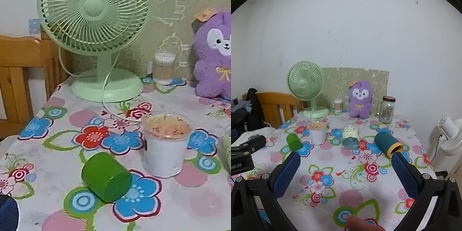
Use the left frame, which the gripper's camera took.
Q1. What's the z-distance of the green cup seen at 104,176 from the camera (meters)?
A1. Around 0.320 meters.

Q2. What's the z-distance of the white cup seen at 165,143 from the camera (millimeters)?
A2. The white cup seen at 165,143 sits about 349 millimeters away.

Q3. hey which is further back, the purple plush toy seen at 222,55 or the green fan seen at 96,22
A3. The purple plush toy, I'd say.

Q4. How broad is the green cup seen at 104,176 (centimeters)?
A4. My estimate is 6.6 centimeters.

